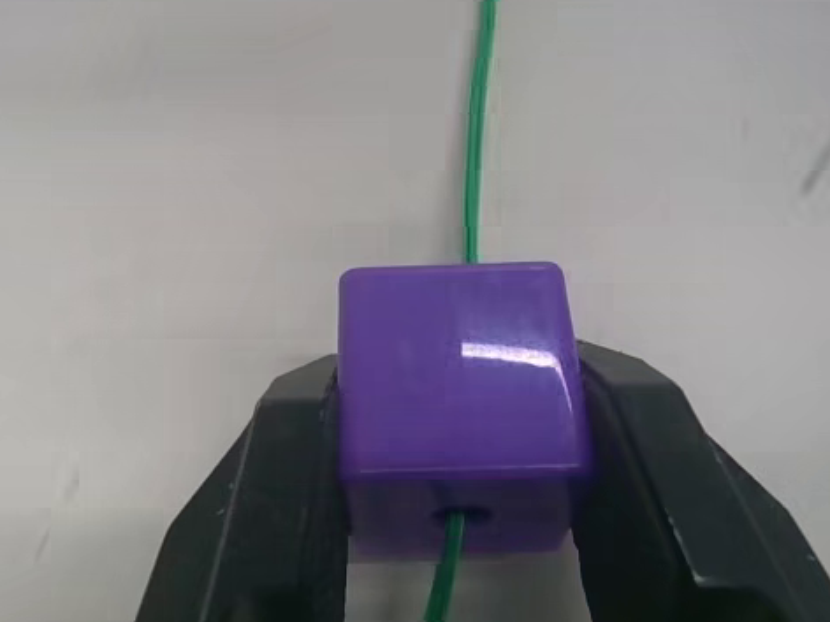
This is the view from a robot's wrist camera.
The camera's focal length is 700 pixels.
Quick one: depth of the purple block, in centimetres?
7.6 centimeters

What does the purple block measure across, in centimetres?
2.7 centimeters

